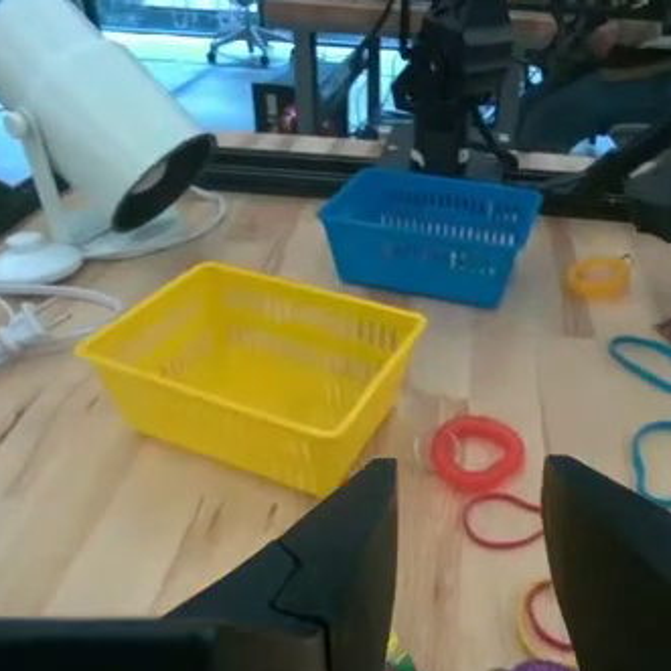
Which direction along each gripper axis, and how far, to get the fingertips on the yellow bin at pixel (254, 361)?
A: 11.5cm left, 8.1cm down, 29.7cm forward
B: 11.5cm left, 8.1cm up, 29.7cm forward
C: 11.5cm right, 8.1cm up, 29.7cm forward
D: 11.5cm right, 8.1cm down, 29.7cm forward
A
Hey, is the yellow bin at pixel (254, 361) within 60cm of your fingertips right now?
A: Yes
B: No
A
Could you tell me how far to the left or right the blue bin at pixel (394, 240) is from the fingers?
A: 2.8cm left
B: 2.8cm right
A
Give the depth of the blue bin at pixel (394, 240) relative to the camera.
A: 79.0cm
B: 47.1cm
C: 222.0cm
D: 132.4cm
B
